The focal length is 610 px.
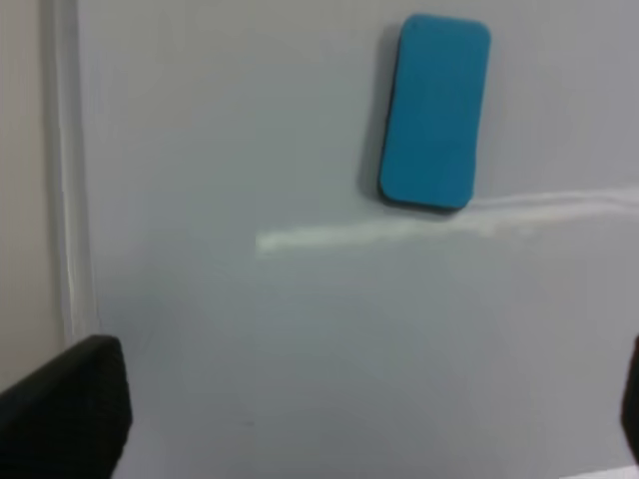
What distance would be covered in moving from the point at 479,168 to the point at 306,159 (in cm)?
9.5

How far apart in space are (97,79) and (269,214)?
0.368ft

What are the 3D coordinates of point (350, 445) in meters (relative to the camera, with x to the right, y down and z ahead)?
(0.016, 0.105, 0.305)

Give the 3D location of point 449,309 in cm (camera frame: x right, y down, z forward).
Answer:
(6.8, 3.8, 31.7)

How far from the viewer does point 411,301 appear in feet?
1.042

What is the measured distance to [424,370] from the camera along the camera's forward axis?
0.312m

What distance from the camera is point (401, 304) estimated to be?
1.055 feet

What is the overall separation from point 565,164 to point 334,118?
12.9 cm

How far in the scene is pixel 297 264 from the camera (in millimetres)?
327

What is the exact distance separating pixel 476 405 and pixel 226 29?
0.235 m

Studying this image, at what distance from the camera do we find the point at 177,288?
321mm

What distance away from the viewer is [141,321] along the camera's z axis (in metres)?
0.319

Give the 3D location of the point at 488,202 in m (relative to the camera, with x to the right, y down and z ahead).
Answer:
(0.091, -0.018, 0.327)

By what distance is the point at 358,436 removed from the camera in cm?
30.6

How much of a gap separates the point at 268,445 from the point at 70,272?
13.5 cm

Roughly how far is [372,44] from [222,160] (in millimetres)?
104

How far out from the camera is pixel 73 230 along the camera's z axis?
31.6cm

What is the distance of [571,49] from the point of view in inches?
13.61
